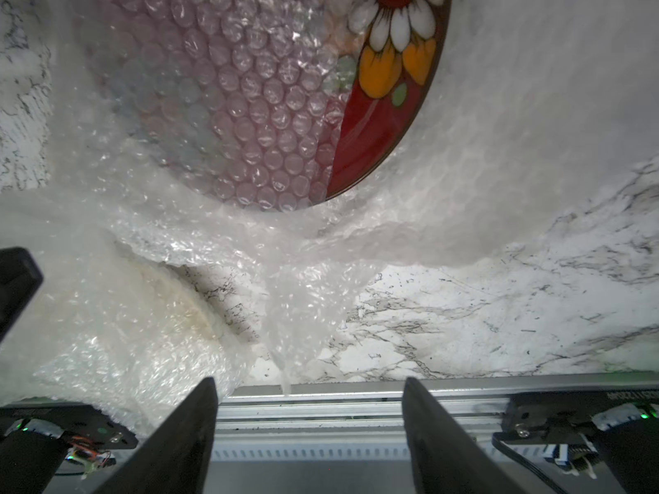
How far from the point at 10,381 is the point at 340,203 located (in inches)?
9.57

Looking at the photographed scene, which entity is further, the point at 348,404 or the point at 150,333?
the point at 348,404

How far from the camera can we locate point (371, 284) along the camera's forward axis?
211 millimetres

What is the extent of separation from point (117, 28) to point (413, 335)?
270 millimetres

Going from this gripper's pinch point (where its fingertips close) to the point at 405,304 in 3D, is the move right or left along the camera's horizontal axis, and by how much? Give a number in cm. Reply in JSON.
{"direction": "right", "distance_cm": 6.4}

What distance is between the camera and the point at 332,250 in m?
0.196

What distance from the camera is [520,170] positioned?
0.568 ft

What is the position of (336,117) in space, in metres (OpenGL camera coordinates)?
(0.003, 0.065, -0.148)

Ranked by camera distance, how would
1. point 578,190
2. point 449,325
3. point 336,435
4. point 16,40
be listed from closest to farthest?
point 16,40 → point 578,190 → point 449,325 → point 336,435

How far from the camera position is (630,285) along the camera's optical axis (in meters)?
0.217

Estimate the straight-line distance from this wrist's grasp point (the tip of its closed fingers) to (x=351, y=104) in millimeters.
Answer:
123

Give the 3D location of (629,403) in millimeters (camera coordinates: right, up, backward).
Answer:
(273, -133, -277)

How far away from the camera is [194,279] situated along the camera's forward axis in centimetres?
20.7

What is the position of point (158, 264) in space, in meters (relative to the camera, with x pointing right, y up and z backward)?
(-0.128, -0.012, -0.198)

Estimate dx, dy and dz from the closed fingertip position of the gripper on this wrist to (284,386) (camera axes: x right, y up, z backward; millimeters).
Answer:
(-38, -78, -173)

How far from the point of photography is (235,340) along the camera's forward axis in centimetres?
22.5

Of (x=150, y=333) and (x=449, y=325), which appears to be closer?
(x=150, y=333)

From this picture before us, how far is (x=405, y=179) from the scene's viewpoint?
0.173 metres

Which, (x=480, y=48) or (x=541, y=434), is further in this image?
(x=541, y=434)

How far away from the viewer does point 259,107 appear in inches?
5.80

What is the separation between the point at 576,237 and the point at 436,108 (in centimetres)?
13.1

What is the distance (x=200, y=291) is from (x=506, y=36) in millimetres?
241

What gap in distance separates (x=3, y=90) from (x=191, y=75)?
0.113 meters

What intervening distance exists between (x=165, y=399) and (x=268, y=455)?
0.196 metres

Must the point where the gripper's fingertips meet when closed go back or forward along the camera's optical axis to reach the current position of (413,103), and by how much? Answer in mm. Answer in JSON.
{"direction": "forward", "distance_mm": 38}

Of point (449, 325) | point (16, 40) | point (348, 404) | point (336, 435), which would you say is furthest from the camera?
point (336, 435)

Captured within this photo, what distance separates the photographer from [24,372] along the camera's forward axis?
0.169 meters
